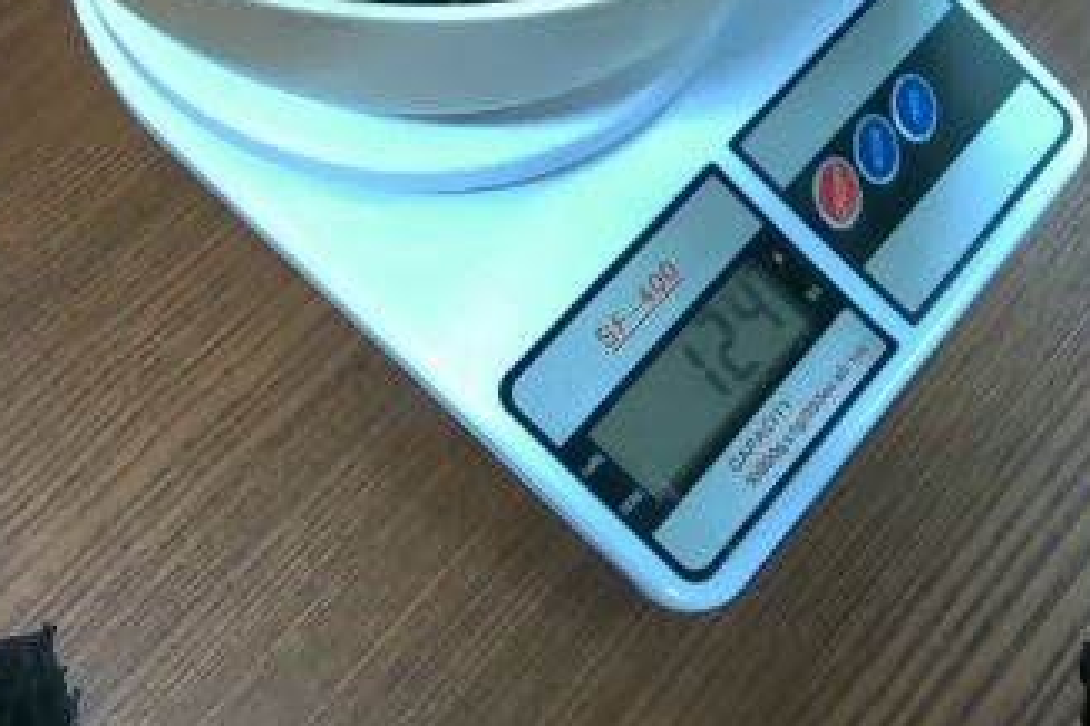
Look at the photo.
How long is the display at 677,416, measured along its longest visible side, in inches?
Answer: 2.0 in.
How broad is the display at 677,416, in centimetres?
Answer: 2.2 cm.
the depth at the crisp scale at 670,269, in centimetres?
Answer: 22.3 cm.
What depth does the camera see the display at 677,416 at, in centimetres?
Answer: 21.7 cm.
